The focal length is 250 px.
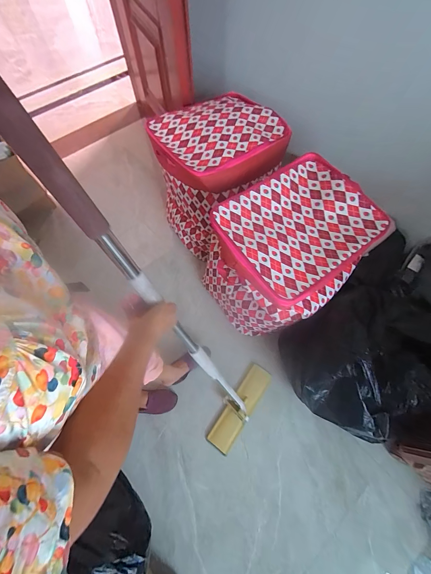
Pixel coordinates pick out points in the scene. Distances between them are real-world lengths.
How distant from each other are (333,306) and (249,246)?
0.46 m

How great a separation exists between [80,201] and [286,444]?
109.9cm

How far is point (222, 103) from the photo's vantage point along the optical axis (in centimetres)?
106.5

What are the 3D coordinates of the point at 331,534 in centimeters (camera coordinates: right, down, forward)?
(40.8, 86.9, 89.5)

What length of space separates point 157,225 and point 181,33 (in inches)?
32.41

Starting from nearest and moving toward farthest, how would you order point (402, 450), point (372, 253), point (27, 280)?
point (27, 280)
point (402, 450)
point (372, 253)

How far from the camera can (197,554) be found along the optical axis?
864 millimetres

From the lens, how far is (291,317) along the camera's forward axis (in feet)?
2.88

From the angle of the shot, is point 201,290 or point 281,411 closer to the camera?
point 281,411

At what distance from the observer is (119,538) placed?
50.0cm

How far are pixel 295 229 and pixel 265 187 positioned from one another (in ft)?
0.59

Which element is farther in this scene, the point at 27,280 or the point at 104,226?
the point at 104,226

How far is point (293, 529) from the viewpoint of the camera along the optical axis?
2.957 ft

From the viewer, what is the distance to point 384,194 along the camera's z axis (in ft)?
3.58

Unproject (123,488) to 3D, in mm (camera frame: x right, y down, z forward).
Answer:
(-207, 455, 574)

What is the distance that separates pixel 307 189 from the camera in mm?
905

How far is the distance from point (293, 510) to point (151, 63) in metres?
2.59

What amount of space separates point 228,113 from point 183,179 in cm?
34.1

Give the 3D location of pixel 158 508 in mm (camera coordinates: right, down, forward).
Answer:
(-203, 797, 914)

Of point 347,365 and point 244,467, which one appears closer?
point 347,365

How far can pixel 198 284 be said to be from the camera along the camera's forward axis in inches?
52.02

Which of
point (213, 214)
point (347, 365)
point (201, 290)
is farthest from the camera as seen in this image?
point (201, 290)

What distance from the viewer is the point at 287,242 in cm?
82.2
